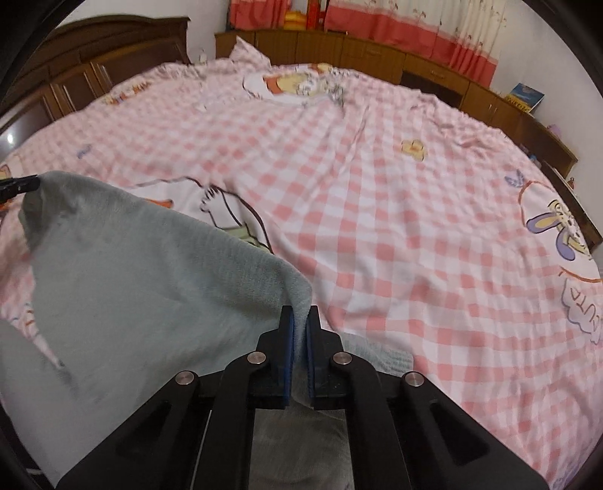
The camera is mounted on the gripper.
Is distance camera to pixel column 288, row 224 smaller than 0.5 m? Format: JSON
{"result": true}
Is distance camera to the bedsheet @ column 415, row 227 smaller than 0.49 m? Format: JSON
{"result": true}
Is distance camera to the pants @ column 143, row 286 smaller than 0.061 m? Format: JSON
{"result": false}
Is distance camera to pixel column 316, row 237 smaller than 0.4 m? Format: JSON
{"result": true}
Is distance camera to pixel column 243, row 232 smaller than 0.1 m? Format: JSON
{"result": false}
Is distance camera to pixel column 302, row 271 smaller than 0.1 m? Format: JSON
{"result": false}
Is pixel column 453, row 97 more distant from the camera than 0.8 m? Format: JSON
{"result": true}
